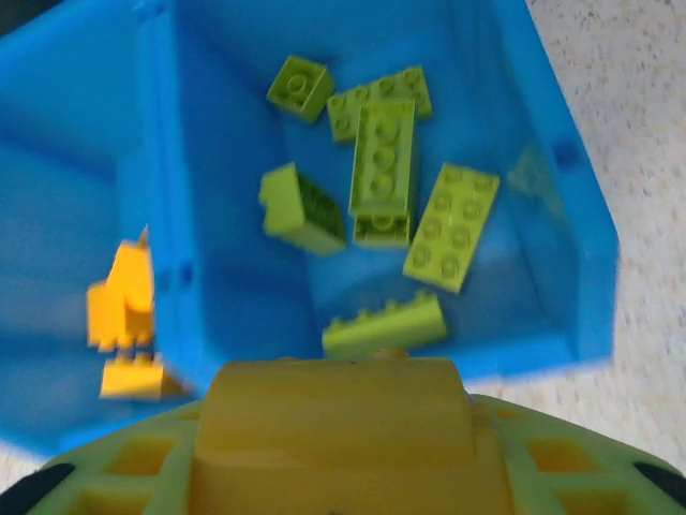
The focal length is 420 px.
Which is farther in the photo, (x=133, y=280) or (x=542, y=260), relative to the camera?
(x=133, y=280)

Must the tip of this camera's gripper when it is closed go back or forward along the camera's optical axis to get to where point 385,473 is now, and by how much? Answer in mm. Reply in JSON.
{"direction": "back", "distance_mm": 36}

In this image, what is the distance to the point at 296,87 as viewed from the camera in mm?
277

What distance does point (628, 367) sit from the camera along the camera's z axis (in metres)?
0.205

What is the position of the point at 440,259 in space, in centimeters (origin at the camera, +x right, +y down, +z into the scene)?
(5.0, -0.1, 22.2)

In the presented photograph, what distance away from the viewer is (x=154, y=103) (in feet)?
0.619

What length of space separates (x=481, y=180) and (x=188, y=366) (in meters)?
0.168

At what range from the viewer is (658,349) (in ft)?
0.665

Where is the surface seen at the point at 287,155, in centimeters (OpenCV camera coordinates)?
(-3.8, -7.2, 28.3)

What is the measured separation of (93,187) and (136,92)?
84mm

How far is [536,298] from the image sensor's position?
219 mm

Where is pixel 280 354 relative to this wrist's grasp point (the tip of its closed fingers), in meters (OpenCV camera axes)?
(-0.033, 0.011, 0.115)

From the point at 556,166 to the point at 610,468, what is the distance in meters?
0.095

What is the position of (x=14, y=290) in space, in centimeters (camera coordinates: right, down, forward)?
(-19.6, 1.7, 24.6)

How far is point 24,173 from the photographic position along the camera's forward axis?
0.270m

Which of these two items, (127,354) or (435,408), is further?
(127,354)

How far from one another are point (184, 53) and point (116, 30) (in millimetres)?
71

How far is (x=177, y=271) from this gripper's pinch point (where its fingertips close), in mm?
105

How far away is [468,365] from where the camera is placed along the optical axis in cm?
17.7

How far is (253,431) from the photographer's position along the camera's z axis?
6.0 cm

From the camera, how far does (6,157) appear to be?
262 mm

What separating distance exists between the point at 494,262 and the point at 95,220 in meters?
0.282

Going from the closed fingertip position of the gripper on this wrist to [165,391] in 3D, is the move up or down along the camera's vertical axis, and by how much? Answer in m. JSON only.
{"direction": "down", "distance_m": 0.044}

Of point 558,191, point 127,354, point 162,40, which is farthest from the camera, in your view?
point 127,354

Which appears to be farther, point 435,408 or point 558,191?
point 558,191

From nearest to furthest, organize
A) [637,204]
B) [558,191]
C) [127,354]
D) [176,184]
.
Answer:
[558,191] < [176,184] < [637,204] < [127,354]

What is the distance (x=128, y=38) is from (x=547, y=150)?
23.9 cm
